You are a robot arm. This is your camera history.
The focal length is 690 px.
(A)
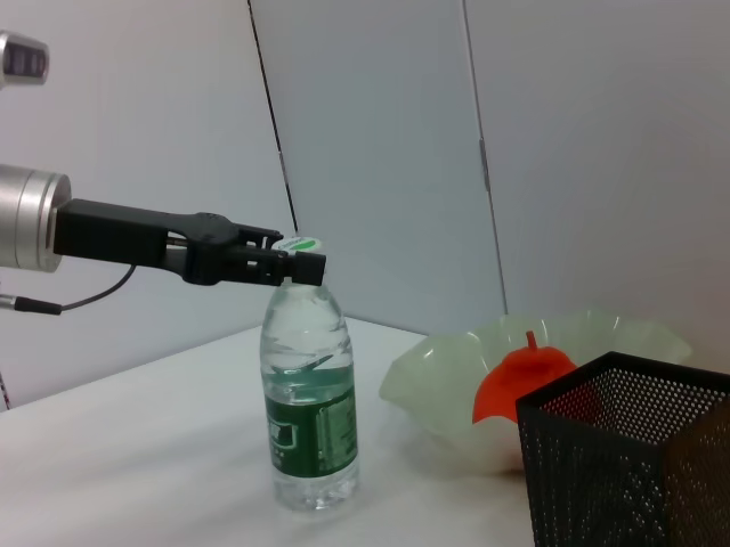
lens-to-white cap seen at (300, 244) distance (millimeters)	438
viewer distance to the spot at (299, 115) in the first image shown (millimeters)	873
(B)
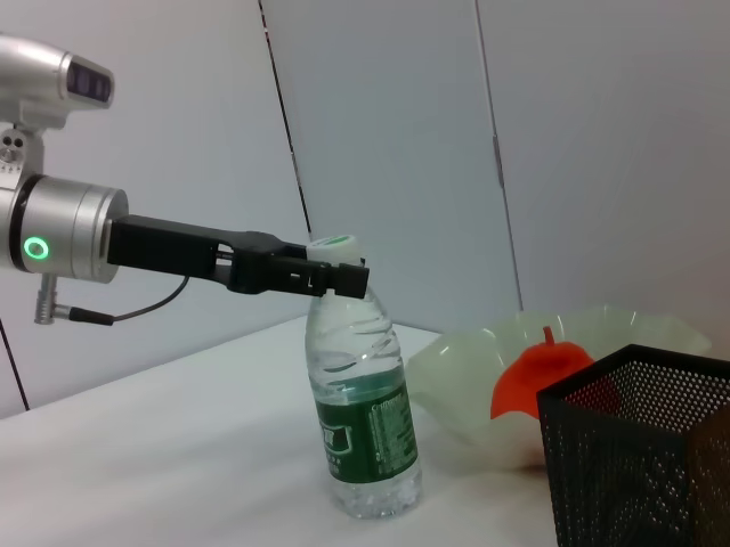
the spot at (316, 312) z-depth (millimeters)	421
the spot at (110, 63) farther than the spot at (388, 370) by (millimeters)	383
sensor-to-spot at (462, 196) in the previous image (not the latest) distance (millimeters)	663
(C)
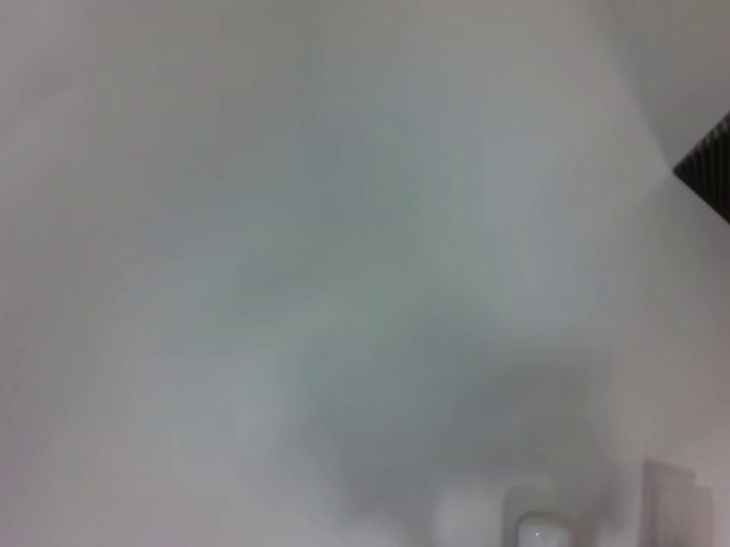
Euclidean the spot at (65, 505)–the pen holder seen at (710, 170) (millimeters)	218
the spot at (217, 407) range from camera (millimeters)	218
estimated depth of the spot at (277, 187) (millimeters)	224
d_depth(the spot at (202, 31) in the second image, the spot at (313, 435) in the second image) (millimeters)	278
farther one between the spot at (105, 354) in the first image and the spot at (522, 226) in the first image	spot at (105, 354) in the first image
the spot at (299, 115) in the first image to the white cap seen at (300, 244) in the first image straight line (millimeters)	474
